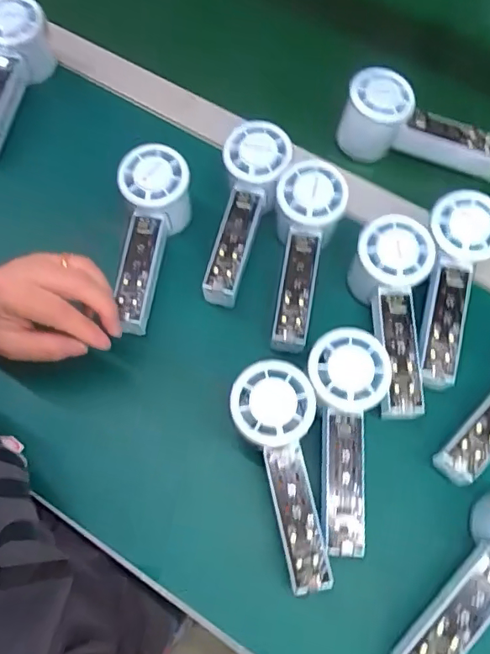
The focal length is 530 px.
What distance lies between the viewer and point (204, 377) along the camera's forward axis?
1.414ft

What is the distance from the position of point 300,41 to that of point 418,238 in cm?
52.1

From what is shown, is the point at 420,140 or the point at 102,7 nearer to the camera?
the point at 420,140

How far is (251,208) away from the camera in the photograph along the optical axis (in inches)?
17.84

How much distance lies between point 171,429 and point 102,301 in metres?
0.114

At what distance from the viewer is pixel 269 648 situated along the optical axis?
0.350 m

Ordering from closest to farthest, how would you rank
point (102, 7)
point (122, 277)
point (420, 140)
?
point (122, 277)
point (420, 140)
point (102, 7)

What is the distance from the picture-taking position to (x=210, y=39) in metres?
0.872

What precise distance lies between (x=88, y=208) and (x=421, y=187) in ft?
1.130

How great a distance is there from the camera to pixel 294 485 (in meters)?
0.358

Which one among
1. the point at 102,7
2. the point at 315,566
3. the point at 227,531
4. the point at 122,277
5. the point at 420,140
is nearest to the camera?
the point at 315,566

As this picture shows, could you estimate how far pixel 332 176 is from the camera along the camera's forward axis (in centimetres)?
43.9

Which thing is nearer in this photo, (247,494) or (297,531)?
(297,531)

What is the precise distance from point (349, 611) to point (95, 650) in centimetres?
21.8

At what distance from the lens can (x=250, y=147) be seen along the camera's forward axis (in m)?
0.455

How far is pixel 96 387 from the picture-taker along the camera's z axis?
426 mm

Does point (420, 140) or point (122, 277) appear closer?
point (122, 277)

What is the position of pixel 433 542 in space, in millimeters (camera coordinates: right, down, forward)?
(137, 157, 382)

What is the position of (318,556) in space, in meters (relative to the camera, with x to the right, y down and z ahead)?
(0.048, 0.152, 0.344)

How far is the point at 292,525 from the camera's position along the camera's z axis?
0.351 m

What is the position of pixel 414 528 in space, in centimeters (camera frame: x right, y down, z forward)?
(12.5, 14.9, 38.8)

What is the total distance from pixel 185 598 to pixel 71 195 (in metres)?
0.425

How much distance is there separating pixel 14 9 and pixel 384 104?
354mm
